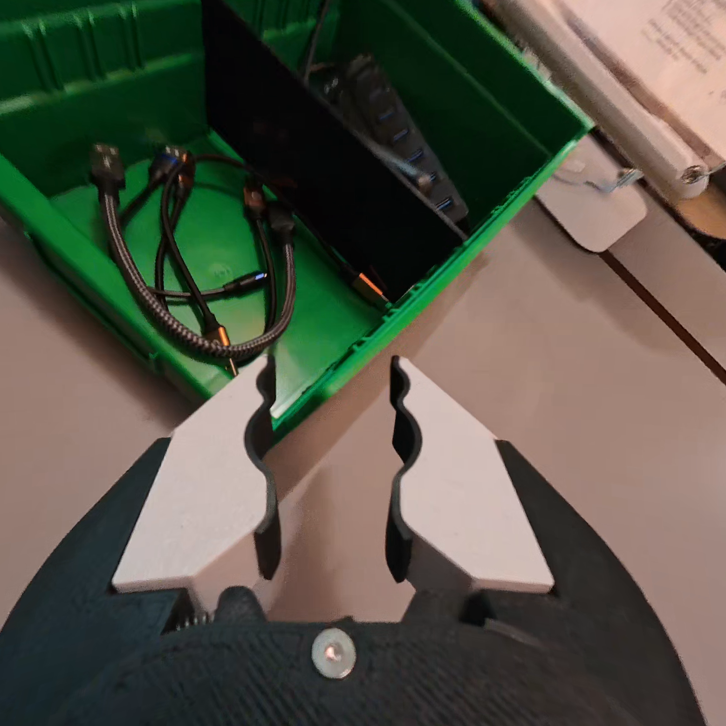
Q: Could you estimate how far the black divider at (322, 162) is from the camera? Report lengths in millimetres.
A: About 230 millimetres
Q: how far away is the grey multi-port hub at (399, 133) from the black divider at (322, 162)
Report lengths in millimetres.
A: About 73 millimetres
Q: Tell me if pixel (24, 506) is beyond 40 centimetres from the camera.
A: No
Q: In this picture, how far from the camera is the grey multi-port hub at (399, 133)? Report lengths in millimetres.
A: About 271 millimetres
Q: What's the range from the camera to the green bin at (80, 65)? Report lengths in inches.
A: About 7.3 inches
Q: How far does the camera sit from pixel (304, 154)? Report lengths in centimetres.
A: About 23.4 centimetres
